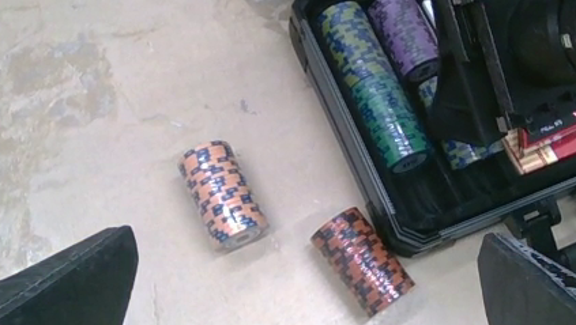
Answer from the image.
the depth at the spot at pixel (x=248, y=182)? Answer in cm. ~44.0 centimeters
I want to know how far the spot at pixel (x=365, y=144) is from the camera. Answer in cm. ~42.2 centimeters
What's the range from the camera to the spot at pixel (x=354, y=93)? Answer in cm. ~43.1 centimeters
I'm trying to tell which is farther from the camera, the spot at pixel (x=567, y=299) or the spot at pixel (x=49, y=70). The spot at pixel (x=49, y=70)
